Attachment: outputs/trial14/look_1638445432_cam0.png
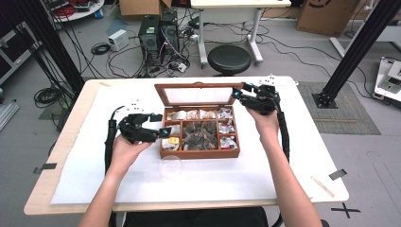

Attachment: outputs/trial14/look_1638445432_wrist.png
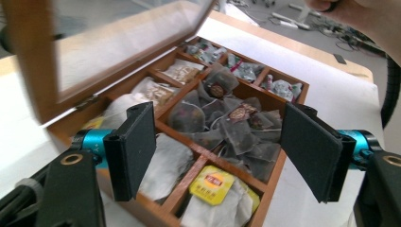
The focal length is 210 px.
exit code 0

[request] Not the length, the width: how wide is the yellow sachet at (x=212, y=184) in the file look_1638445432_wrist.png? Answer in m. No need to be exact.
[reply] 0.03 meters
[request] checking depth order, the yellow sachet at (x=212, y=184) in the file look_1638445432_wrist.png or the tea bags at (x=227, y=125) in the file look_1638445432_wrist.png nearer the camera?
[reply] the yellow sachet
